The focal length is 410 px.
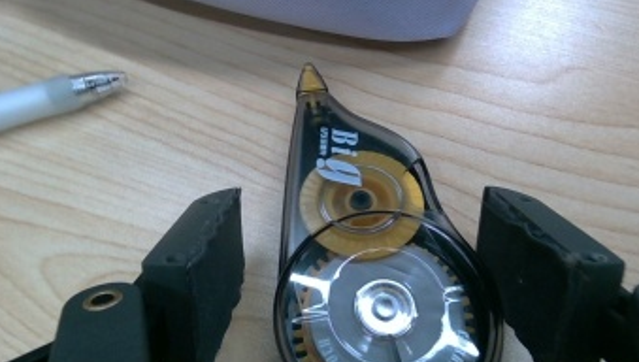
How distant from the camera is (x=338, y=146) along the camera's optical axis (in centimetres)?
10.7

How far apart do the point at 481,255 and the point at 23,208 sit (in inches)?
4.97

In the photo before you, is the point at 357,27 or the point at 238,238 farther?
the point at 357,27

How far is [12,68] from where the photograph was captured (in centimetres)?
15.1

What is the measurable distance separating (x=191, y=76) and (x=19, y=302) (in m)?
0.085

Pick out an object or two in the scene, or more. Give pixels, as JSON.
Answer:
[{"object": "clear correction tape dispenser", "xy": [372, 278]}]

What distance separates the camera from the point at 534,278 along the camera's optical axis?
69 mm

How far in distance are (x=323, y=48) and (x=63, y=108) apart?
0.293ft

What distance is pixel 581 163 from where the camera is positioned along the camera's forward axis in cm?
12.1

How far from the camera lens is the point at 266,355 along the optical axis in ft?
0.317

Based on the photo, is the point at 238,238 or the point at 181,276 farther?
the point at 238,238

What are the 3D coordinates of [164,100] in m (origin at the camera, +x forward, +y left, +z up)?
(0.139, 0.052, 0.027)

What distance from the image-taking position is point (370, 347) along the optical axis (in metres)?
0.074

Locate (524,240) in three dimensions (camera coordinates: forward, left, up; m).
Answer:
(0.072, -0.037, -0.011)

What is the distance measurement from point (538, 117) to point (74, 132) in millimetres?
150

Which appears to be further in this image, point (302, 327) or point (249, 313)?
point (249, 313)

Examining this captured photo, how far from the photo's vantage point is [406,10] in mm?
127

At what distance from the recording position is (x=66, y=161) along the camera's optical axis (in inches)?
5.04
